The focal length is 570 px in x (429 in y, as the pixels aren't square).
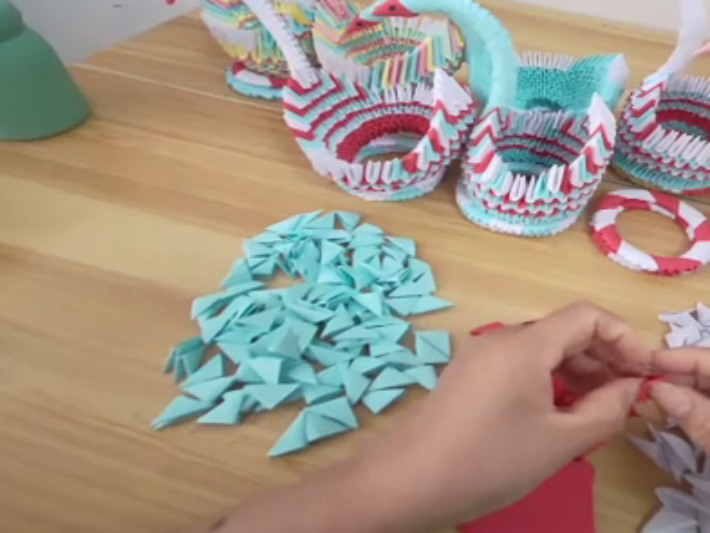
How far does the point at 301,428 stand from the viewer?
34.7 centimetres

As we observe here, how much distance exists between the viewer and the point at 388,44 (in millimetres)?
494

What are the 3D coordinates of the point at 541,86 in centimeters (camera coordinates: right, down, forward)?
(16.1, -20.7, 46.6)

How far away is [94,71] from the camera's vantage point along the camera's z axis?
588mm

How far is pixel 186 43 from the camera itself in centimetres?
62.9

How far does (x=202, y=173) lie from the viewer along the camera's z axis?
0.492 m

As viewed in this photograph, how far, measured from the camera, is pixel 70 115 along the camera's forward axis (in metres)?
0.516

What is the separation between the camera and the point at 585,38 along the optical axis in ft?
2.149

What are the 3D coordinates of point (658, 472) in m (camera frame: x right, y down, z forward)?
(0.157, 0.142, 0.313)

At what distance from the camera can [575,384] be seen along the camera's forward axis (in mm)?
300

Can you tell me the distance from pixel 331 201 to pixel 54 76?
0.819ft

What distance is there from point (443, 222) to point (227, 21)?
30.6 cm

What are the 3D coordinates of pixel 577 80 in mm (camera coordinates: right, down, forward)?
(189, -209, 446)

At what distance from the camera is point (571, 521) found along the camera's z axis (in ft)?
1.010

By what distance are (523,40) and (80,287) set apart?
1.946 ft
